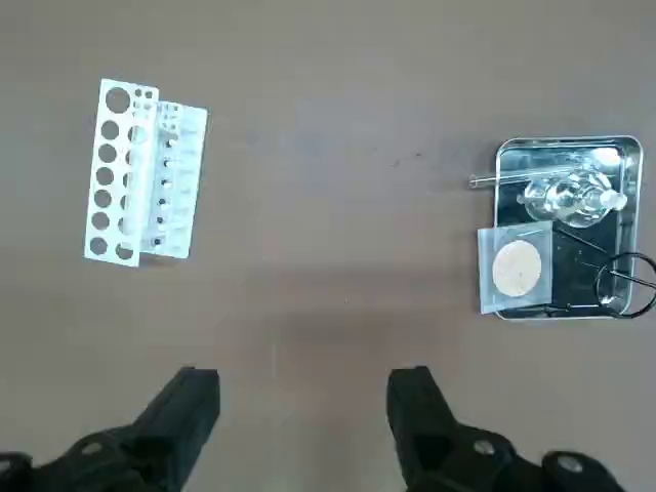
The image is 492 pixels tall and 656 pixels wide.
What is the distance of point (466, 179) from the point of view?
22.53 inches

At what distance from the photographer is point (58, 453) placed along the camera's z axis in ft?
2.101

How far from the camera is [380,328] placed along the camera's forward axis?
60.5cm

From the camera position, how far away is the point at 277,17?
0.545m

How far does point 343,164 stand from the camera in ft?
1.875

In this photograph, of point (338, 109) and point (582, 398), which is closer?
point (338, 109)

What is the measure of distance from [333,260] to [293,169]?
145 mm

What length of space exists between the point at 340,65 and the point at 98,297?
0.500m

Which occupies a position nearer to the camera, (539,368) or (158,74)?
(158,74)

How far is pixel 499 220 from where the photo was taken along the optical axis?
578mm

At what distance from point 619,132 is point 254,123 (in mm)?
520

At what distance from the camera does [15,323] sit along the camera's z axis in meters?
0.611

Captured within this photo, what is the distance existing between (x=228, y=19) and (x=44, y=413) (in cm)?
66.9

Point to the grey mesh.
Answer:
(518, 269)

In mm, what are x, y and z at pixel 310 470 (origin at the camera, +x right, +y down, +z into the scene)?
(-34, 358, 638)

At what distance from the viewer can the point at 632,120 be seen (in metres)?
0.557

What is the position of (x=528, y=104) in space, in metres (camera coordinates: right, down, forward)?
(0.279, -0.207, 0.556)
